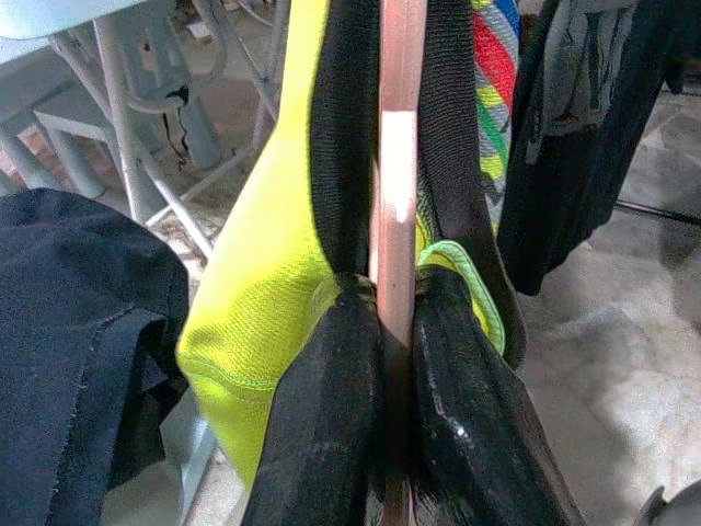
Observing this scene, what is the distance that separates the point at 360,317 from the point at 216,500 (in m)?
0.81

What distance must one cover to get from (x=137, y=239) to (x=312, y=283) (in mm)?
303

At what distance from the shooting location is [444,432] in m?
0.06

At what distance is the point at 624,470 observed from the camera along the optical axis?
76.4 centimetres

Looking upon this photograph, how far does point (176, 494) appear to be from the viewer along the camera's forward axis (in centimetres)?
49.2

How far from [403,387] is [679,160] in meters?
1.58

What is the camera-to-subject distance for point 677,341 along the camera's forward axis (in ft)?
3.01

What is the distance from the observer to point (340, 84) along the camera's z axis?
0.307 ft

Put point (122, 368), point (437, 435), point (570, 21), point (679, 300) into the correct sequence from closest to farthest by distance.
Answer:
point (437, 435), point (122, 368), point (570, 21), point (679, 300)

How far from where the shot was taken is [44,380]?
0.22 m

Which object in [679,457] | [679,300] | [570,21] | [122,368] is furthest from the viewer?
[679,300]

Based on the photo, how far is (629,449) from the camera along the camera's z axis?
787 mm

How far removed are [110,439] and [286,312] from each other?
0.581ft

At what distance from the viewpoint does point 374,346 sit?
6.6 cm

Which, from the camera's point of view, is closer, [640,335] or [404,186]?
[404,186]

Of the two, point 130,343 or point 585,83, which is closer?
point 130,343

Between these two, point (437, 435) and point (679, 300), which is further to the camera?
point (679, 300)

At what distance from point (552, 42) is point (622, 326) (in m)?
0.66

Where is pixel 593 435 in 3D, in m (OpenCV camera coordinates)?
(0.434, 0.316, 0.802)

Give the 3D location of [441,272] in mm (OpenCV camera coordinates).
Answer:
(16, 2, 83)

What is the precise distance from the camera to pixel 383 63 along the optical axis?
7.3 centimetres

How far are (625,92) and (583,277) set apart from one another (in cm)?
50.6

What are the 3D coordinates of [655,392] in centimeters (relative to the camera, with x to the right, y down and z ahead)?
(58.0, 25.3, 84.9)
